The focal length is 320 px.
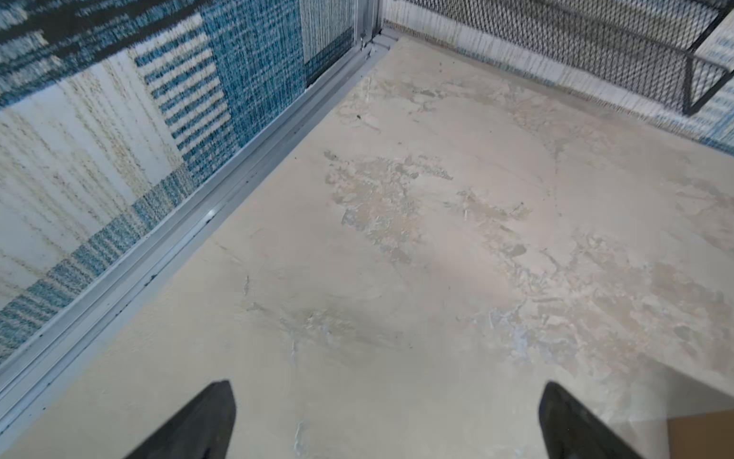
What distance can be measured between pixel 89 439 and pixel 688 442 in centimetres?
37.2

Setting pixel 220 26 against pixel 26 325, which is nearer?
pixel 26 325

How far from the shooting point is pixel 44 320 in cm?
26.9

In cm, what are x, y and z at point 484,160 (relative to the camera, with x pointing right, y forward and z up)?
(13.0, 34.4, 7.2)

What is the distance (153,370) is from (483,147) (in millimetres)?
350

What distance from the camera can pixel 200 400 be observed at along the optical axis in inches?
3.44

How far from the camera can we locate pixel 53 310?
27.3 centimetres

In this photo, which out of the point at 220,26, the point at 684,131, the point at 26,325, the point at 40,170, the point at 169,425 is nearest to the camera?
the point at 169,425

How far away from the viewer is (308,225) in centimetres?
28.6

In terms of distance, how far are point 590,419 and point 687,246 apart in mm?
349

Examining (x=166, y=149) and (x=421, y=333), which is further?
(x=166, y=149)

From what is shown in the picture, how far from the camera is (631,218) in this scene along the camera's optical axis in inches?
12.32

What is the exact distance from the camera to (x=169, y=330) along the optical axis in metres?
0.23

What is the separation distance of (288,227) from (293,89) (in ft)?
0.78

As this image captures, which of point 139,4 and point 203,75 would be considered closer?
point 139,4

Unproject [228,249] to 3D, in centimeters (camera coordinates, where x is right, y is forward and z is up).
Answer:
(-11.3, 27.0, -1.4)

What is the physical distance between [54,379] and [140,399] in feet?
0.25

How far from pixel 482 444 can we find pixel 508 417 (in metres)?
0.03

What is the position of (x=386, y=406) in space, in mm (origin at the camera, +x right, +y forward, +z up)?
(13, 215, -109)

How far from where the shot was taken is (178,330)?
23.4 cm

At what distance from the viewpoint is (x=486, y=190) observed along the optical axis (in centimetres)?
32.0

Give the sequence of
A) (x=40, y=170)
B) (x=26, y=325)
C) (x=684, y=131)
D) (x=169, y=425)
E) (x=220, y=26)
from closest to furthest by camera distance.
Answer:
1. (x=169, y=425)
2. (x=40, y=170)
3. (x=26, y=325)
4. (x=220, y=26)
5. (x=684, y=131)

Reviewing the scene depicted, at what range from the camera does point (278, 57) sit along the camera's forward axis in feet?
1.27
